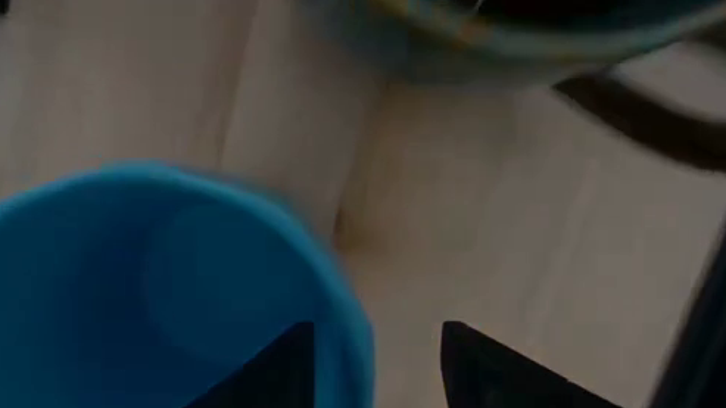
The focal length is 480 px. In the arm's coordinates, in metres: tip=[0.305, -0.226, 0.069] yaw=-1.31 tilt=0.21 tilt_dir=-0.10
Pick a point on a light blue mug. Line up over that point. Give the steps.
Light blue mug: at (205, 274)
Spot straight below the gripper: (353, 282)
Gap right in the image ≈ -0.049 m
Gap up in the image ≈ 0.009 m
Image right, in the arm's axes = (cos(yaw), sin(yaw)) = (cos(-1.31), sin(-1.31)) = (0.258, -0.966)
Image up, in the arm's axes = (-sin(yaw), cos(yaw)) = (0.966, 0.258)
Move = gap right × image right + gap up × image up = -0.049 × (0.258, -0.966) + 0.009 × (0.966, 0.258) = (-0.004, 0.050) m
Target = tip + move = (0.305, -0.226) + (-0.004, 0.050) = (0.301, -0.176) m
Length of the move = √((-0.004)² + 0.050²) = 0.050 m
Lined up already (within 0.02 m)? 0.050 ≥ 0.02, so no
